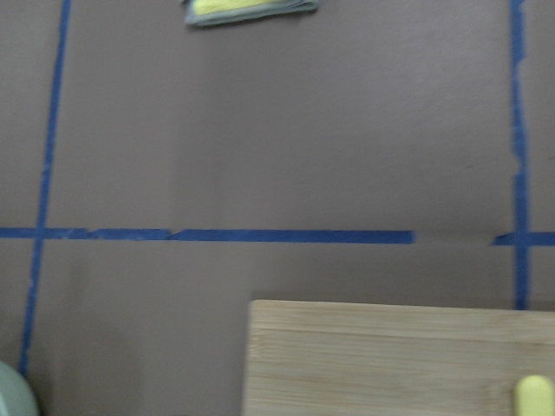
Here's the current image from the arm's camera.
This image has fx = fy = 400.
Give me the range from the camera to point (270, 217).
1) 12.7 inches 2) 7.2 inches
1
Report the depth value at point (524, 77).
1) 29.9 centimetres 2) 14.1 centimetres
1
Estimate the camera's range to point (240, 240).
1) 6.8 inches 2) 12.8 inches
2
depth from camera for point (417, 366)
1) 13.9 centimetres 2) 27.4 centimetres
2
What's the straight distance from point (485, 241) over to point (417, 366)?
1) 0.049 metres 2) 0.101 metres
2
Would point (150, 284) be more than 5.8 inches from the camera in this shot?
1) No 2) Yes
2
